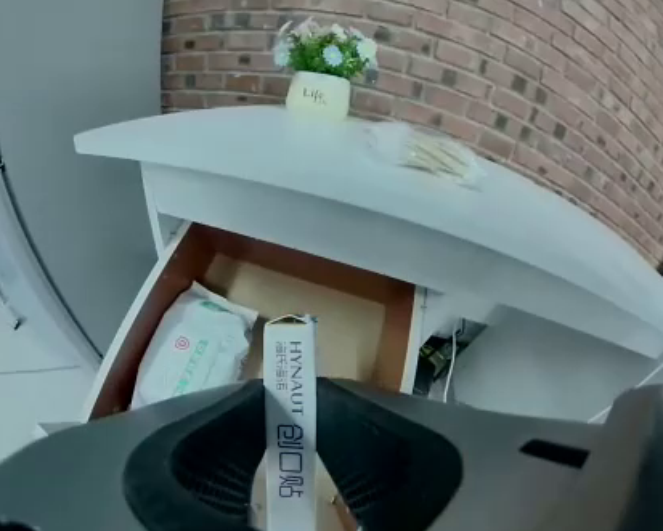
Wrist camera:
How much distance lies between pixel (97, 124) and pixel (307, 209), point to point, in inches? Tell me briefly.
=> The distance of pixel (97, 124) from pixel (307, 209) is about 23.6 in.
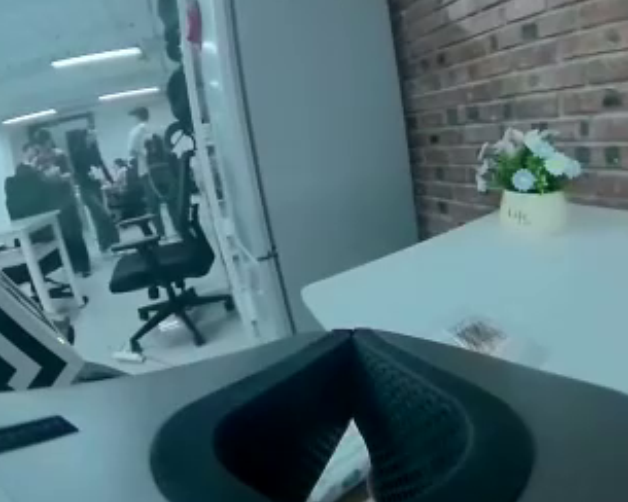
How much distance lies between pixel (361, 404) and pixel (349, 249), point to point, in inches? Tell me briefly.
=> The distance of pixel (361, 404) from pixel (349, 249) is about 32.6 in.
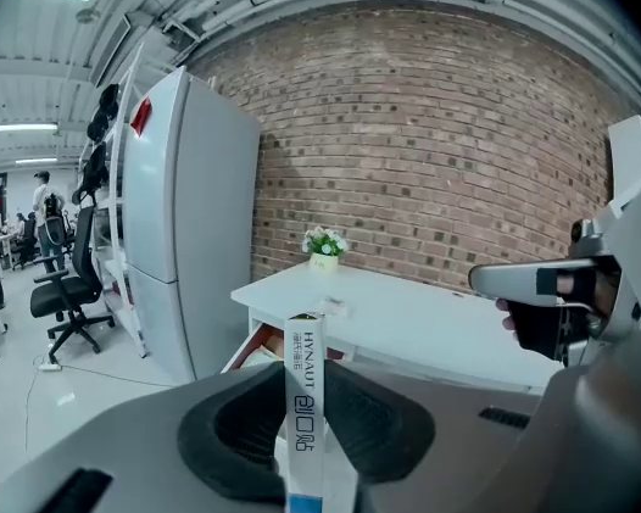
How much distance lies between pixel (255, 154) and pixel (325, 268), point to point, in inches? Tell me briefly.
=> The distance of pixel (255, 154) from pixel (325, 268) is about 29.2 in.
